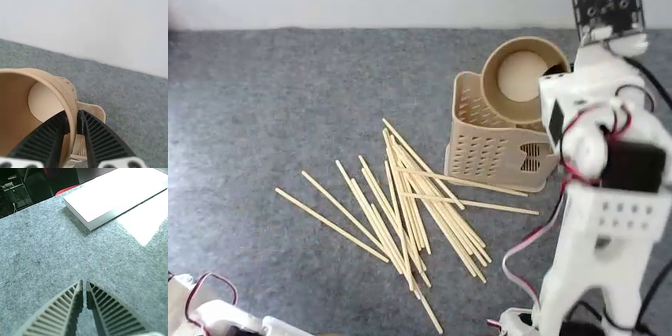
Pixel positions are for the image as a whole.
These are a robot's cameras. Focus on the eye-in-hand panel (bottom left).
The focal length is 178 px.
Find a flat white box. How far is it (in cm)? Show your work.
Position in the image: (117, 190)
Endpoints: (74, 214), (155, 169)
Apparent span = sqrt((155 - 74)**2 + (214 - 169)**2) = 93 px
Real span ~ 19.0 cm
Depth = focal length * real span / apparent span = 178 * 19.0 / 93 = 36.4 cm
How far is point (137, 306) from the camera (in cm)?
22.1
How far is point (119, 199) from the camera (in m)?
0.323
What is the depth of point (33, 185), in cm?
172.0
